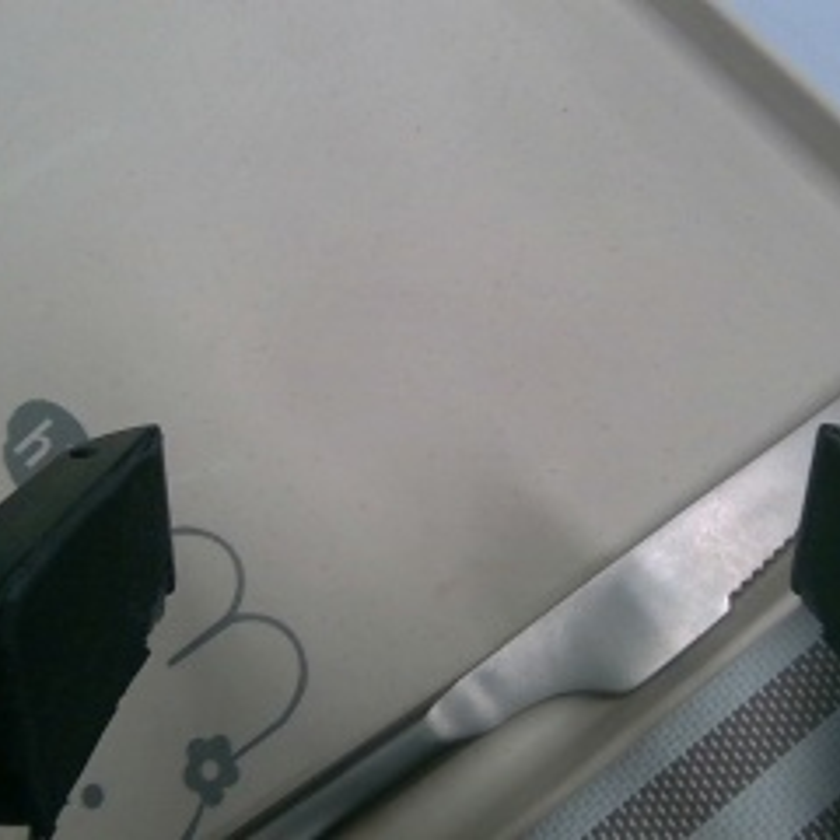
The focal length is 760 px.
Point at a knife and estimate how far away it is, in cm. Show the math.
Location: (652, 603)
Edges: (584, 583), (650, 674)
Apparent size = √((650 - 584)² + (674 - 583)²) = 112 px
Physical size ≈ 2.1 cm
Distance = focal length · physical size / apparent size = 760 · 2.1 / 112 = 14.2 cm
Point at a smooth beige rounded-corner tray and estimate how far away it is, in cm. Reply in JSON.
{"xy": [470, 253], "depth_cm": 17.6}
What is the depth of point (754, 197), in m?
0.175
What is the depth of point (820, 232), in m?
0.172
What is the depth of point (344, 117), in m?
0.188
